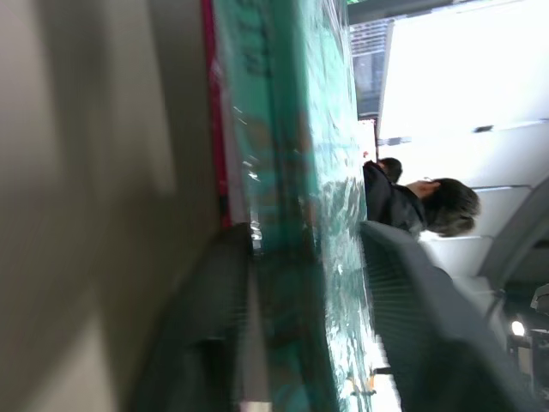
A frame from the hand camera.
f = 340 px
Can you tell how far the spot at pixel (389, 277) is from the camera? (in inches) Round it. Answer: 3 in
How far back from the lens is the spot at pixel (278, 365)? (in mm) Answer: 82 mm
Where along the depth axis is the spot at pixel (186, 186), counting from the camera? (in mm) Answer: 123 mm
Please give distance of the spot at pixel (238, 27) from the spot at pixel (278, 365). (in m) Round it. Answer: 0.08 m
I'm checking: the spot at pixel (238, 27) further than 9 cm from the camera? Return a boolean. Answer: False
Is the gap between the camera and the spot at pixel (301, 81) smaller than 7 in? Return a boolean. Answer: True
